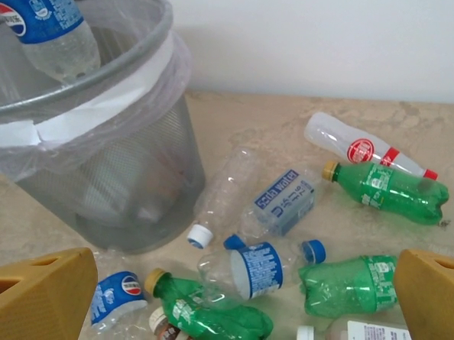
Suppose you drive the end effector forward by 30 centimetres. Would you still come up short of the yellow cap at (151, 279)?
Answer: no
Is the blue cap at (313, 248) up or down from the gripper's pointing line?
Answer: down
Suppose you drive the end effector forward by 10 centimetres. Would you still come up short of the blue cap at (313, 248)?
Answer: yes
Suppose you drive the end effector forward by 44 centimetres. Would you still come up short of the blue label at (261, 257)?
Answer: no
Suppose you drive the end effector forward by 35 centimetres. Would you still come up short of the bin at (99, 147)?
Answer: no
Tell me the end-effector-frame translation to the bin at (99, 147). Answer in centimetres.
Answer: 13.4 left / 4.5 down / 17.9 forward
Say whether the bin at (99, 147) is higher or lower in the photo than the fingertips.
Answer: higher
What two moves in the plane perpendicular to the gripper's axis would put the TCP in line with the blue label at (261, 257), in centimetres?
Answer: 1.8 right / 18.6 down
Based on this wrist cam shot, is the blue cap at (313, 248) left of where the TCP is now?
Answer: no
